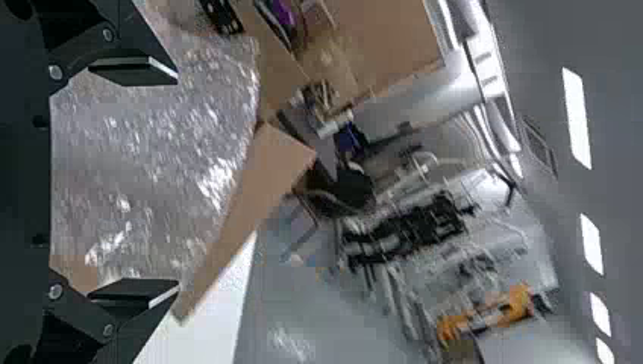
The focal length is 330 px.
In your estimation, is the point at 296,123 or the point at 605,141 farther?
the point at 605,141

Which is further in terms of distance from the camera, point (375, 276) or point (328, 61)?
point (375, 276)

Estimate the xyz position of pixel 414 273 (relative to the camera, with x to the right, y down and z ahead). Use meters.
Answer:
(1.300, 1.366, 4.815)

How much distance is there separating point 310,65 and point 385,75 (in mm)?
1866

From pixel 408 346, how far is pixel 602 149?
290.3 cm

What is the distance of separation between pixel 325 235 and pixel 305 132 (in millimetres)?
1888

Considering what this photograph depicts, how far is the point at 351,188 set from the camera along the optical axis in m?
1.92

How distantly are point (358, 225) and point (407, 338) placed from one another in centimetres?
149.5

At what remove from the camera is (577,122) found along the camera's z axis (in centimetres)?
339.4

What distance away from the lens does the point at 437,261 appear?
4670 mm

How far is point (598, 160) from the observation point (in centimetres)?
336.1

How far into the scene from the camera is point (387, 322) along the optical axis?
3552 mm

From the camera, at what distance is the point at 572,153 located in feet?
12.55

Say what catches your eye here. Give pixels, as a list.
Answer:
- bubble wrap [152, 160]

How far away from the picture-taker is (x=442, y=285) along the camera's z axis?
4.75 m

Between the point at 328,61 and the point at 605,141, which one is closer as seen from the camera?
the point at 328,61

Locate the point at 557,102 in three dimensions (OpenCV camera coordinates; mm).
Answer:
(2579, -874, 3638)

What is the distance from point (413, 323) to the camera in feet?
13.95
